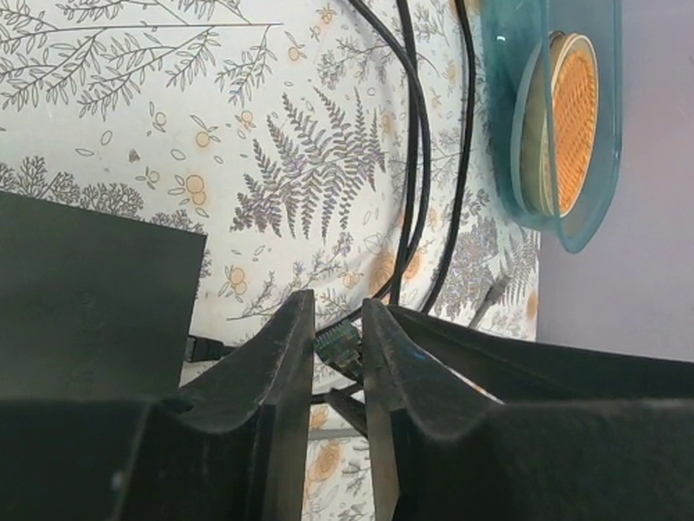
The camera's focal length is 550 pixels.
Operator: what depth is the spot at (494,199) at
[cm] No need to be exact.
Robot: 59
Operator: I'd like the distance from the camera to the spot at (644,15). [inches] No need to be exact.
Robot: 26
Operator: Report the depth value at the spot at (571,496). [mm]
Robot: 31
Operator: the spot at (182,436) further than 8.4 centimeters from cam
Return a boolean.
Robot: false
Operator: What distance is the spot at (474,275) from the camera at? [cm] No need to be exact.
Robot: 57
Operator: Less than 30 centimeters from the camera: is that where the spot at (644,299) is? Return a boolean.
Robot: false
